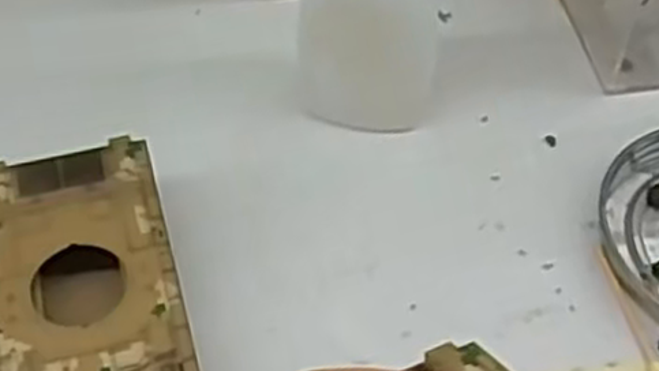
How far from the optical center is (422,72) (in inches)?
12.33

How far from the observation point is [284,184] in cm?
31.5

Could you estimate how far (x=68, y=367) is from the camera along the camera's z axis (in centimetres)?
24.8

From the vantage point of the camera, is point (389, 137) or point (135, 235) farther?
point (389, 137)

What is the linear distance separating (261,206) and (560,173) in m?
0.096

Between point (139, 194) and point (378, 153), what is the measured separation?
8.2 cm

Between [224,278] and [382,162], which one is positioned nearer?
[224,278]

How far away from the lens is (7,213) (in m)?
0.276

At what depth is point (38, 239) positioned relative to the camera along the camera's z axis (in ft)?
0.892

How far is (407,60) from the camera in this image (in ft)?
1.002

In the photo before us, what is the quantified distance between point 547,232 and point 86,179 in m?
0.137

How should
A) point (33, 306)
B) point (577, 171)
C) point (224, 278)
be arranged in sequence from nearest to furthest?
point (33, 306) → point (224, 278) → point (577, 171)

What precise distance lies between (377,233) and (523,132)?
6.4 centimetres

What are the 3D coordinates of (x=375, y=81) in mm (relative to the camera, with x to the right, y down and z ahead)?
(14, -33, 311)

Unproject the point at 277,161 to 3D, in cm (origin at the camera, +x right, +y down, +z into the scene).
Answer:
(-1.7, -0.8, 32.1)

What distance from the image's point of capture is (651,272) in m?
0.295

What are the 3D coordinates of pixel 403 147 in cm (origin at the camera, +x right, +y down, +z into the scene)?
(2.4, -1.2, 32.5)

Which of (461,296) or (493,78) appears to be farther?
(493,78)

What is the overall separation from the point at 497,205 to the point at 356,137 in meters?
0.051

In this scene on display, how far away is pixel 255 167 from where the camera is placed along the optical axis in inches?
12.56

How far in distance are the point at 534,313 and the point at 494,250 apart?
0.078ft

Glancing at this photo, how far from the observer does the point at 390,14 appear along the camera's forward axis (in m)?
0.294

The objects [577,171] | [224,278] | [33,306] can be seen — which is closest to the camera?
[33,306]
